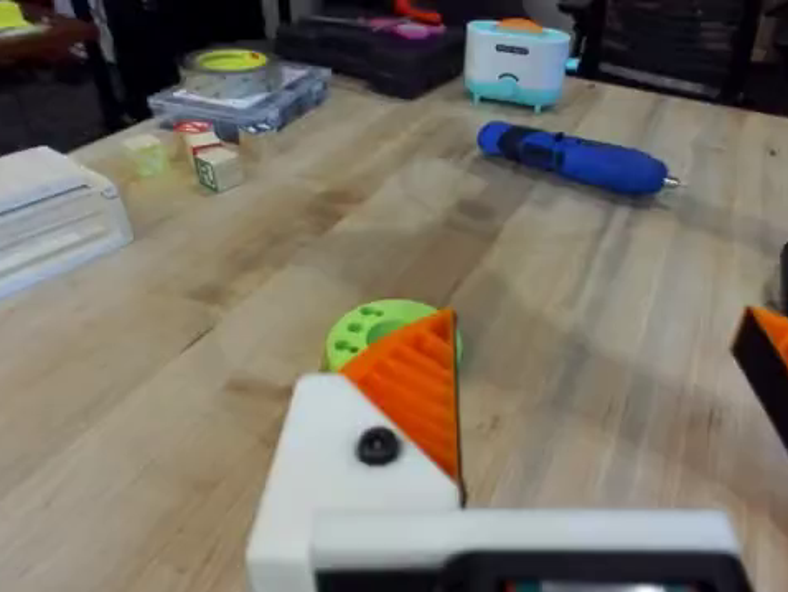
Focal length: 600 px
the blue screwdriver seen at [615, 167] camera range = 23.7 inches
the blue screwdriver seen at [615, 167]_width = 1.7 inches
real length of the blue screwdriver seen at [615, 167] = 8.8 inches
